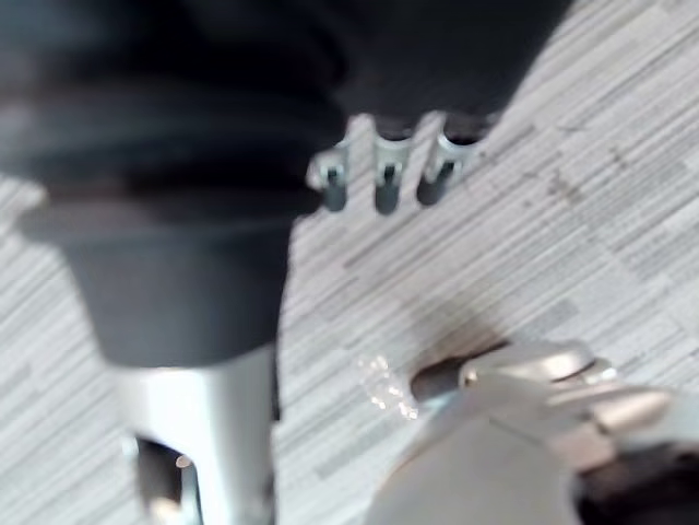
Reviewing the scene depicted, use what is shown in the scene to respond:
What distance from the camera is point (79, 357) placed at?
29.49 inches

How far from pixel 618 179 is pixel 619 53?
198mm

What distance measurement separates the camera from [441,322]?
520 millimetres

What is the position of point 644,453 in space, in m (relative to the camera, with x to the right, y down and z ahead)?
(0.113, 0.066, 0.121)

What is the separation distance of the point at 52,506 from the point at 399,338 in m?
0.84

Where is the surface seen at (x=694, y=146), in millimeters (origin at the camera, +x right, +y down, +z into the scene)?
(502, -183, 456)

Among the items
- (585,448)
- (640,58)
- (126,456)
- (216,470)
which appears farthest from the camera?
(126,456)

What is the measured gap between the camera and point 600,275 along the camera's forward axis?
18.93 inches

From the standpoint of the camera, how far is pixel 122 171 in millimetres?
35

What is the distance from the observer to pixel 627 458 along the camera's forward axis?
12.2cm

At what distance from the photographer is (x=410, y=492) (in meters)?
0.14

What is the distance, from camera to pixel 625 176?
0.48 meters

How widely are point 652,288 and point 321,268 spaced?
49.2 cm

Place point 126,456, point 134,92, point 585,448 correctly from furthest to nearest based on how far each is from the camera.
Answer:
1. point 126,456
2. point 585,448
3. point 134,92

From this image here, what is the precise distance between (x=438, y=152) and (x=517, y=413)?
14.1 cm

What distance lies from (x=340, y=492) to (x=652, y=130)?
2.373 ft

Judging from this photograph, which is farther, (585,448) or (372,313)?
(372,313)

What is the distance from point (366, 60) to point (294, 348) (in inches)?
22.12

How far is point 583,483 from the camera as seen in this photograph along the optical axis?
118 millimetres

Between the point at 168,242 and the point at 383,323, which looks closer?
the point at 168,242

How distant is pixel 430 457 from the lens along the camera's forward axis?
164mm

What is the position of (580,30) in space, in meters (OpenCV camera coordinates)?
(0.374, -0.381, 0.507)

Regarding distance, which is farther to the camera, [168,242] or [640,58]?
[640,58]
